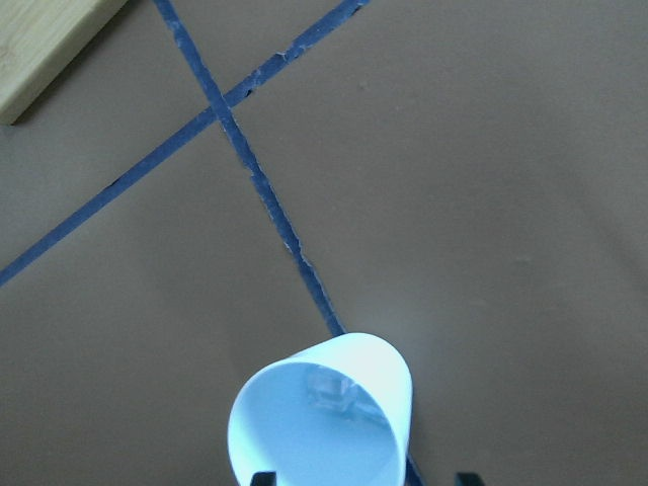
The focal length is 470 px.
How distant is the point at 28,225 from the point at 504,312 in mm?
332

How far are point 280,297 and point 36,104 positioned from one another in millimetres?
229

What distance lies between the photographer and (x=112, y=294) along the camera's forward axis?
1.064ft

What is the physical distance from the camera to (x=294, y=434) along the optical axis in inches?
9.31

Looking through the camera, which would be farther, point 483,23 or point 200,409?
point 200,409

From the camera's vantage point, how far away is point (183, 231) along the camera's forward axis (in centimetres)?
30.1

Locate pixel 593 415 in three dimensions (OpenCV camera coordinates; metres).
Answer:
(0.133, 0.086, 0.231)

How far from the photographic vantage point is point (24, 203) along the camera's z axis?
1.133 feet

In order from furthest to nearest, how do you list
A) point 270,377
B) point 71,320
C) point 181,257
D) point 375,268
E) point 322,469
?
point 71,320, point 181,257, point 375,268, point 322,469, point 270,377

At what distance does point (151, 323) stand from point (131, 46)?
0.183 metres

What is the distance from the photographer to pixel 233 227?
28.9cm

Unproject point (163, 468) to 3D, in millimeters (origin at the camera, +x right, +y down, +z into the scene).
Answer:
(-111, 156, 321)

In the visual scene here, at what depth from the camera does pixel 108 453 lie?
336 mm

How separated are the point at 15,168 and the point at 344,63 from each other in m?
0.259

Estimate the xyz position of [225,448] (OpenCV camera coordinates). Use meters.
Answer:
(-0.065, 0.134, 0.303)

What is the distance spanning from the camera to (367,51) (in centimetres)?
25.4

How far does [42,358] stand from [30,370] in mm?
16

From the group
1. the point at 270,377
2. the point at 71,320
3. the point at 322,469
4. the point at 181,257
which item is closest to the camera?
the point at 270,377

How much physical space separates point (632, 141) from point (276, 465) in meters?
0.224

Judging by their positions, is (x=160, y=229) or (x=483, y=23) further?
(x=160, y=229)

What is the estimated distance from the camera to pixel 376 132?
0.840ft

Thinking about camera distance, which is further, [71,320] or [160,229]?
[71,320]

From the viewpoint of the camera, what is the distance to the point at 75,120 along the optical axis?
0.324 metres
